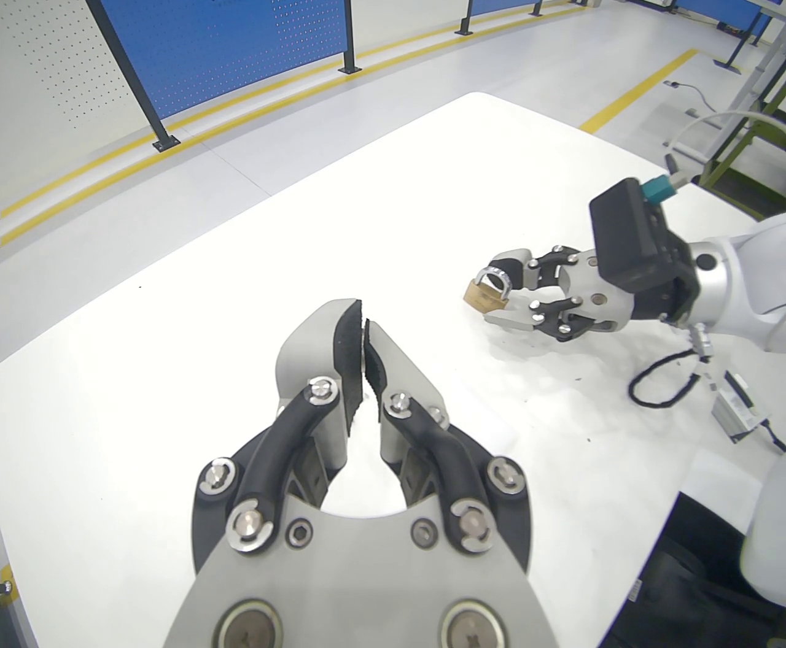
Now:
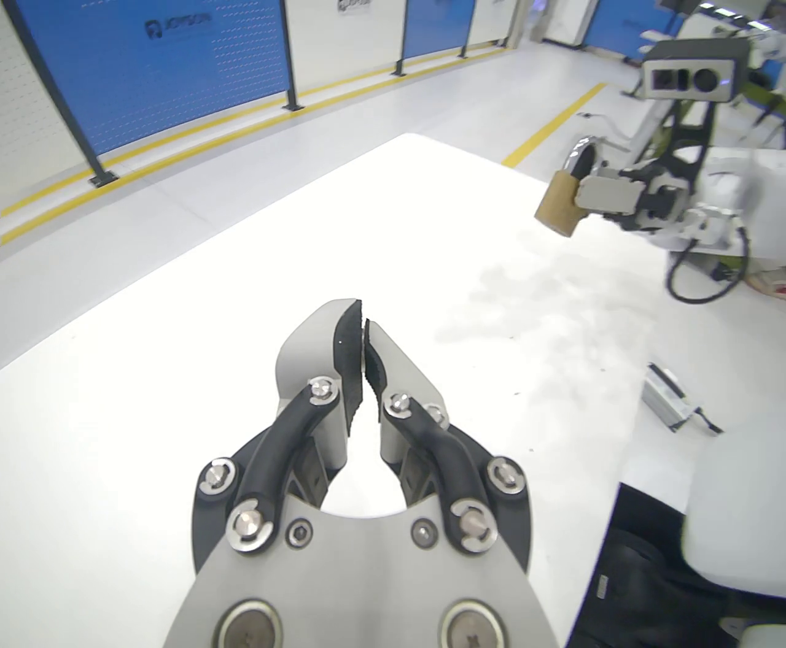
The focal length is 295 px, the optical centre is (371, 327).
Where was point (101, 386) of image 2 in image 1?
[163, 333]
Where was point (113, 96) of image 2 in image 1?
[176, 59]
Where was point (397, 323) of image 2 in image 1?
[451, 294]
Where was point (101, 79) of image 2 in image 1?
[164, 42]
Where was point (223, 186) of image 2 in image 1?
[277, 153]
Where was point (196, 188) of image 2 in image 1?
[252, 153]
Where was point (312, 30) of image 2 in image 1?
out of view
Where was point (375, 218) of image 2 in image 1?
[434, 182]
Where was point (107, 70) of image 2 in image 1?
[170, 33]
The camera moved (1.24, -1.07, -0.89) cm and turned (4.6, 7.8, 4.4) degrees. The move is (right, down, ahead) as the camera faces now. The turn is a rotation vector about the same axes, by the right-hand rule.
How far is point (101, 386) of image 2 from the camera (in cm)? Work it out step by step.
In image 1: (163, 333)
Lens distortion: too large to triangulate
Depth ≈ 30.5 cm
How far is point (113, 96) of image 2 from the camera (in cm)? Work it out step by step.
In image 1: (176, 59)
Lens distortion: too large to triangulate
Depth ≈ 140.0 cm
